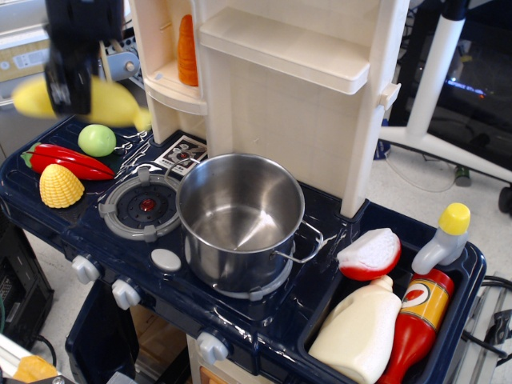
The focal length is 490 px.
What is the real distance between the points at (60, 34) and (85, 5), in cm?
2.8
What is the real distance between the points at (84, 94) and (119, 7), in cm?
6.3
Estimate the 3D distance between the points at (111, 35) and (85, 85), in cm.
3.8
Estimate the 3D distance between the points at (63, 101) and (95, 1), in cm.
6.6
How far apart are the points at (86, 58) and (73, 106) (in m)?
0.04
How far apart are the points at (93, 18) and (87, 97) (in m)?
0.05
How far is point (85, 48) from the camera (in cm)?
31.4
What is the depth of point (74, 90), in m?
0.32
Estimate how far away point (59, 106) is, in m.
0.34
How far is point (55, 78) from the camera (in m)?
0.32
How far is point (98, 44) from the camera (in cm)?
32.0
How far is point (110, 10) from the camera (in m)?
0.31
